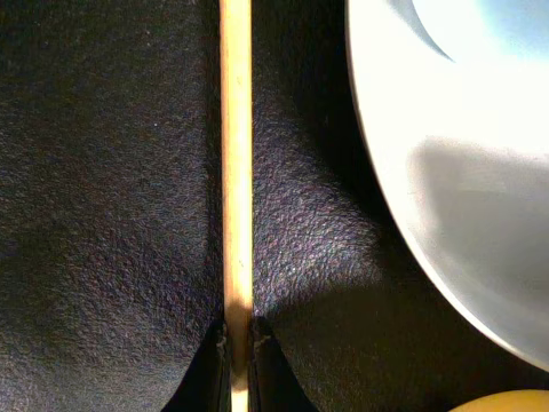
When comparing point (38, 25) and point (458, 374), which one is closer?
point (38, 25)

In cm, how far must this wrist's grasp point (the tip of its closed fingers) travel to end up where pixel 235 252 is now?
2.3

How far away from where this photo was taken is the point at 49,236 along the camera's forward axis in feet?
0.288

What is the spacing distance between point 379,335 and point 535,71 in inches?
3.29

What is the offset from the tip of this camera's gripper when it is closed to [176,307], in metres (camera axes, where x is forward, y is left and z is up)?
(0.003, 0.017, 0.007)

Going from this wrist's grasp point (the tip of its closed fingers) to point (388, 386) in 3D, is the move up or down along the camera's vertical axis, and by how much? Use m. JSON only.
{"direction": "down", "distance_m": 0.020}

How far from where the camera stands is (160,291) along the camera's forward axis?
0.096 m

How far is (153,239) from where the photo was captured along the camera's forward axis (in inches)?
3.68

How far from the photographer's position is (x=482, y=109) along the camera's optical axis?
4.00 inches

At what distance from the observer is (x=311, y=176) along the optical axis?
0.099 meters

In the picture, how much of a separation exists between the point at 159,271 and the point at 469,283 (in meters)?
0.080

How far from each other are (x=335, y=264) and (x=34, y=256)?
0.078m

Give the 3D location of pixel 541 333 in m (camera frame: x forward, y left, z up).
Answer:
(0.097, -0.066, -0.032)

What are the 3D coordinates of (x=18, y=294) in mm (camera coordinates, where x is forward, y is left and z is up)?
(88, 65, -22)

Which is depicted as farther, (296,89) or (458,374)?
(458,374)

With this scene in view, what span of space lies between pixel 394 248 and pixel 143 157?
0.236ft

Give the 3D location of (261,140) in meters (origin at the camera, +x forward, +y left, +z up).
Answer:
(0.095, 0.004, 0.017)

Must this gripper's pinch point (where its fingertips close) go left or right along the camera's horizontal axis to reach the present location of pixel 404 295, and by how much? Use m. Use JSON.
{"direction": "right", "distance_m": 0.046}

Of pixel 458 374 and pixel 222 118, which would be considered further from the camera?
pixel 458 374

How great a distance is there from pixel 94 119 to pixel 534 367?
146mm

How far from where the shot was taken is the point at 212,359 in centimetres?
7.1

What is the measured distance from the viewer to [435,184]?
0.101 meters

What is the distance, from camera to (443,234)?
0.102m

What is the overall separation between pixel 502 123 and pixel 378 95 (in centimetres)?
3.9

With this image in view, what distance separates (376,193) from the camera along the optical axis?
0.103 metres
